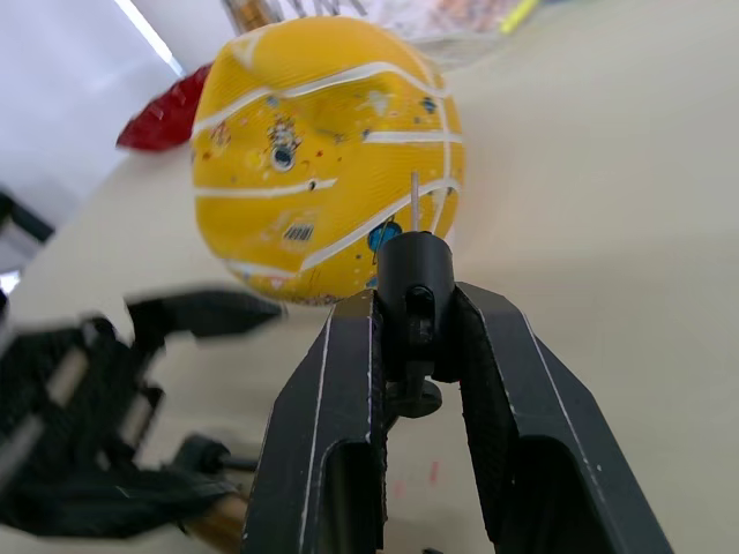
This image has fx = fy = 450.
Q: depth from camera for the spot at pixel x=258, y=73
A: Around 24.8 cm.
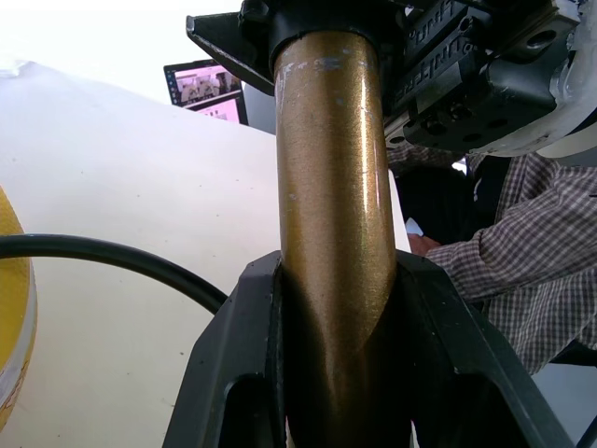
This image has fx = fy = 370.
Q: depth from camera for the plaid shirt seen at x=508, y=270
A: Around 59.4 cm.
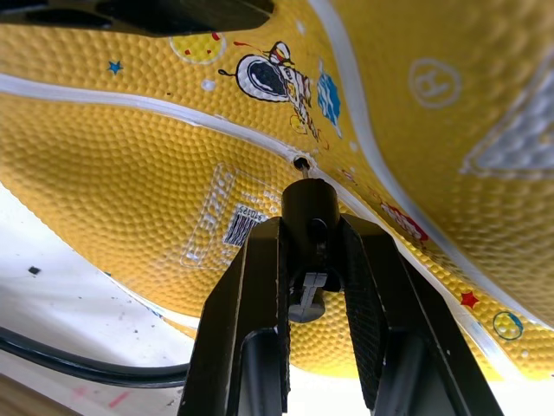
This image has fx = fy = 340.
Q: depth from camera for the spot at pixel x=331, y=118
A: Around 8.1 cm.
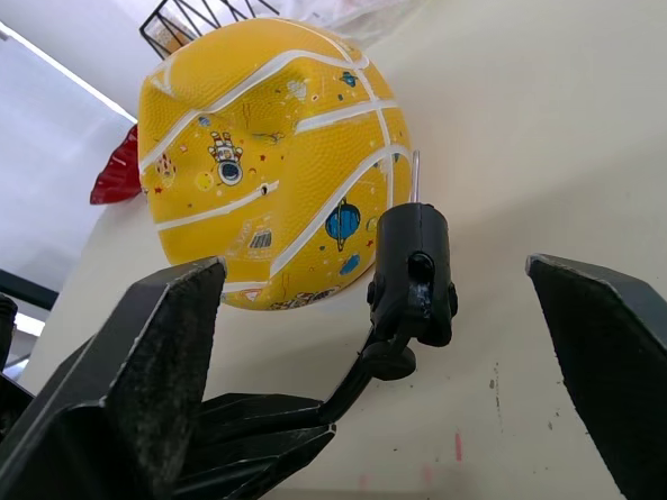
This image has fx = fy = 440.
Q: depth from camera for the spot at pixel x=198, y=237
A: Around 27.3 cm.
